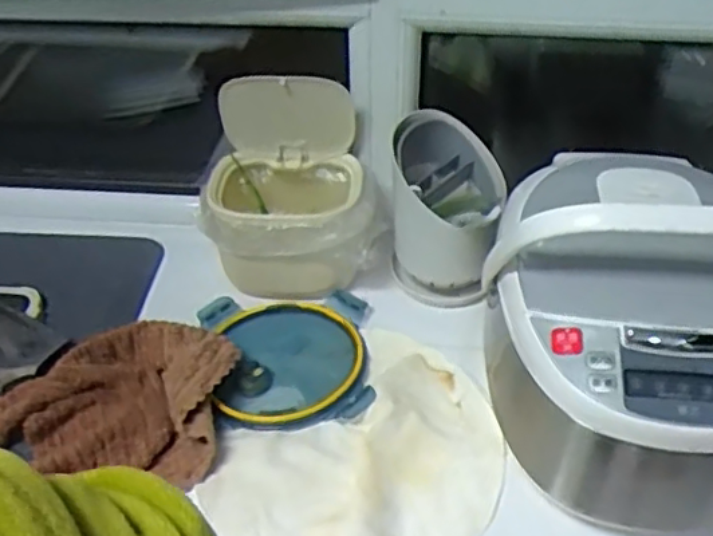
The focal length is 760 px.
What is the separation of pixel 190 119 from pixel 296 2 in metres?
0.35

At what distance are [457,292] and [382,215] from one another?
0.12 meters

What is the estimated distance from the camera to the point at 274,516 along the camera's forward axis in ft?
2.04

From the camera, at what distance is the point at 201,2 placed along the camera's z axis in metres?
0.70

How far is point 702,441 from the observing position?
1.615ft

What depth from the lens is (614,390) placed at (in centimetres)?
49.9

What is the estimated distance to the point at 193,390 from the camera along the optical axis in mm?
650

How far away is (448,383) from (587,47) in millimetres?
406

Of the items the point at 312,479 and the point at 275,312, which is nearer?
the point at 312,479

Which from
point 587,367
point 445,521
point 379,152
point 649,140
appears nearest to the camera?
point 587,367

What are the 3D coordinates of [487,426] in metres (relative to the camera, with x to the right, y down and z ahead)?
(0.117, 0.142, 0.678)

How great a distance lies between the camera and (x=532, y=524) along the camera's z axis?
2.015 ft

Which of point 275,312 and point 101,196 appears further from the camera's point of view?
point 101,196

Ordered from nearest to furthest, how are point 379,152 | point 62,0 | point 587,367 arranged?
point 587,367, point 62,0, point 379,152

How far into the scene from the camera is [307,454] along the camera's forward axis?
661mm

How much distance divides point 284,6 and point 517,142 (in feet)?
1.16

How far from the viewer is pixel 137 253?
0.87 meters

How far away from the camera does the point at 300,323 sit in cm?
78.1

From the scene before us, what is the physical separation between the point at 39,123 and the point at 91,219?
22.1cm

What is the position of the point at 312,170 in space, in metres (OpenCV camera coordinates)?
(-0.047, -0.106, 0.824)

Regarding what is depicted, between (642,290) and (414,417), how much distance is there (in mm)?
220

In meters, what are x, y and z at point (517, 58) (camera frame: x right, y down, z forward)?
(0.194, -0.252, 0.910)

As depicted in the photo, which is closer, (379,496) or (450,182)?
(379,496)
